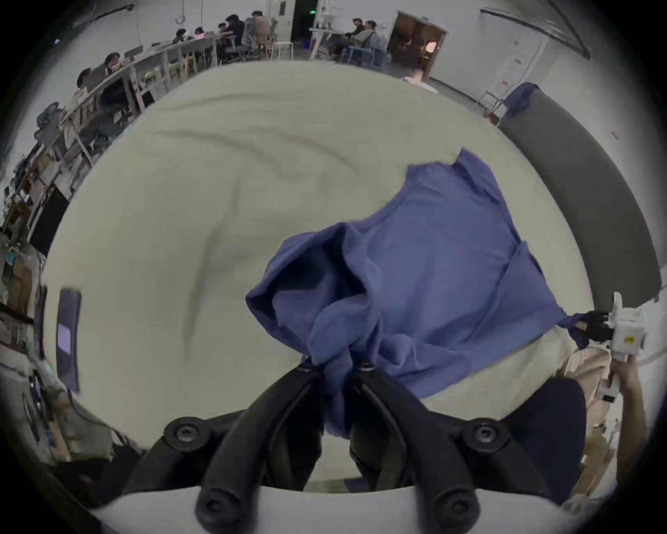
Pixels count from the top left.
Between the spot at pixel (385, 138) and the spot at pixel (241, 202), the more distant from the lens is the spot at pixel (385, 138).
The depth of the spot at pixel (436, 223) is 11.3 in.
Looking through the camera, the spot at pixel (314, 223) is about 9.2 in away.
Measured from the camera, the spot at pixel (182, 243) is 7.7 in away.
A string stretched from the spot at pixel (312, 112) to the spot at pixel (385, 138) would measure 6.9 in.
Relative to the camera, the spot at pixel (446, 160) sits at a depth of 14.6 in.
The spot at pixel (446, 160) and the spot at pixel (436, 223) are 8.7 in apart.
